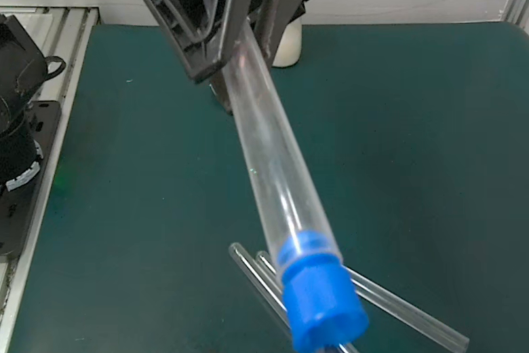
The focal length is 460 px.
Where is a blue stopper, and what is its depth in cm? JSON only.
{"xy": [323, 304], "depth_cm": 9.0}
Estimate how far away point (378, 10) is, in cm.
78.6
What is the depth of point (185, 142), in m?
0.536
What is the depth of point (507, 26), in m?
0.853
